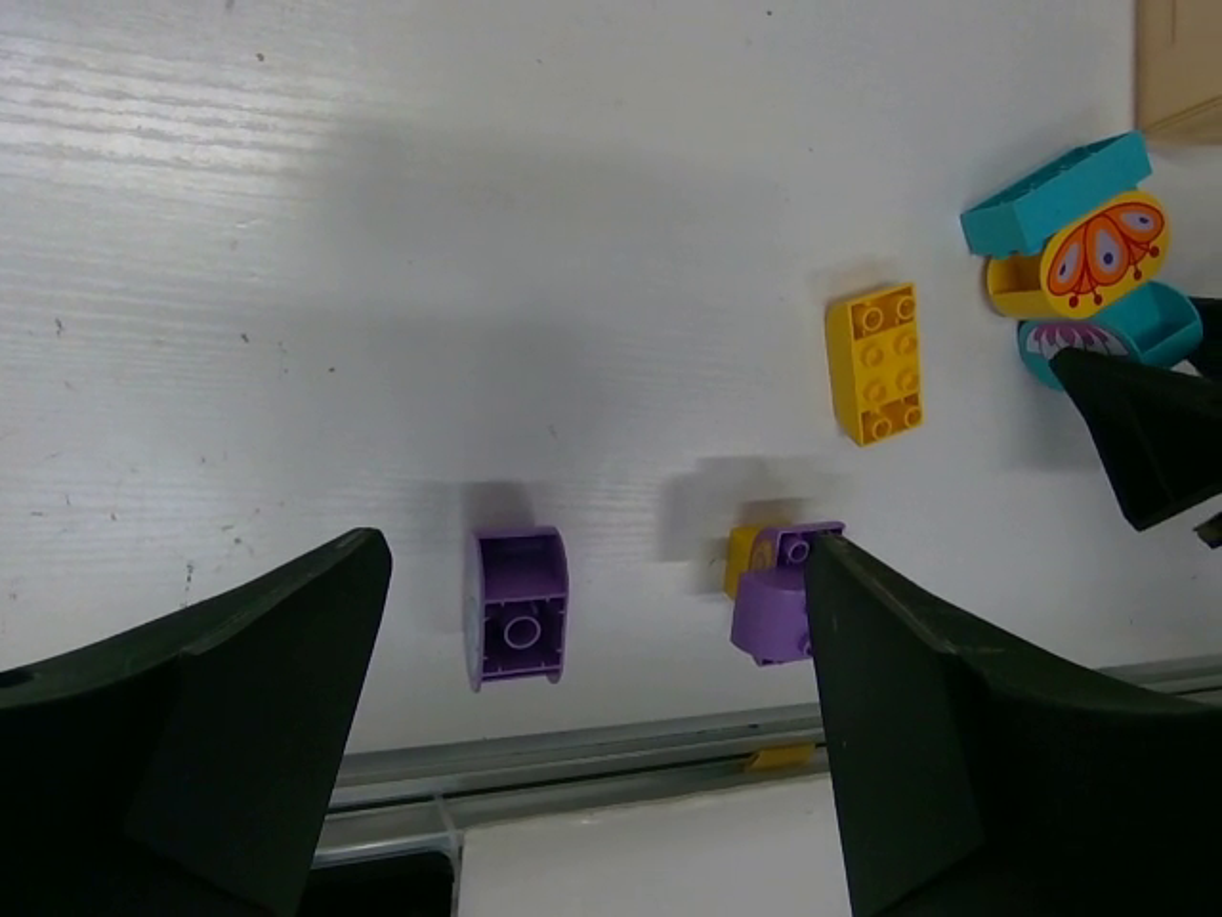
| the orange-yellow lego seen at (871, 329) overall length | 6.1 cm |
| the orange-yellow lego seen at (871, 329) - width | 3.7 cm |
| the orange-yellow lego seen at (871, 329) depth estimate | 29.4 cm |
